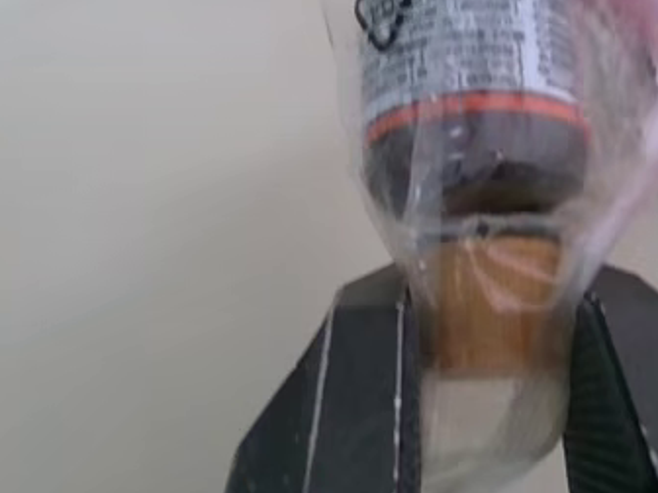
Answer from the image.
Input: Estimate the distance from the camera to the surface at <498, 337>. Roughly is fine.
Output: About 78 mm
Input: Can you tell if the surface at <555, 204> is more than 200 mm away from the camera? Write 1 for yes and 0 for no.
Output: 0
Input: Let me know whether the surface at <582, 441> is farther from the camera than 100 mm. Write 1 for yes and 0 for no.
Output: 0
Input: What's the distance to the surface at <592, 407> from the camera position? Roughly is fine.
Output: About 71 mm
